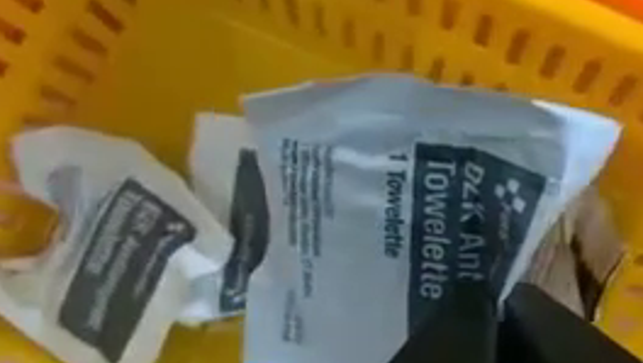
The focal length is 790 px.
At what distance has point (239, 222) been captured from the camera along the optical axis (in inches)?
6.75

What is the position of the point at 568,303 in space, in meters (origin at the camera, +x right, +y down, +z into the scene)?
(0.052, 0.026, 0.163)

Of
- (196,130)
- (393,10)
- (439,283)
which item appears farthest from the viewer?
(196,130)

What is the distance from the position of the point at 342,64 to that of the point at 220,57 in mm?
29

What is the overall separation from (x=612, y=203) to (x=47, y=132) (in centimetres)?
12.1

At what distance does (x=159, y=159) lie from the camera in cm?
18.6

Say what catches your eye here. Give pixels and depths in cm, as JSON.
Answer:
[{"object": "white towelette sachet", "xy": [393, 225], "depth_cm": 11.2}]

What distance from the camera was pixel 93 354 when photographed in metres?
0.175

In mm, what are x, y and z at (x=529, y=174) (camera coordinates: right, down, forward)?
(28, -1, 104)

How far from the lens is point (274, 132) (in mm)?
118

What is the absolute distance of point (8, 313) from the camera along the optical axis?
178 mm

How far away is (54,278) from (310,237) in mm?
83

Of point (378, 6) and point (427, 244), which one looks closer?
point (427, 244)

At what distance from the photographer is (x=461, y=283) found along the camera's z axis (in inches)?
4.13

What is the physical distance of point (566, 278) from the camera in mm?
163

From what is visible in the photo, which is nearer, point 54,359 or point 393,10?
point 393,10

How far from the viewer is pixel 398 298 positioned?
0.374 feet

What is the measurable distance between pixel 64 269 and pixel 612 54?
0.399 feet
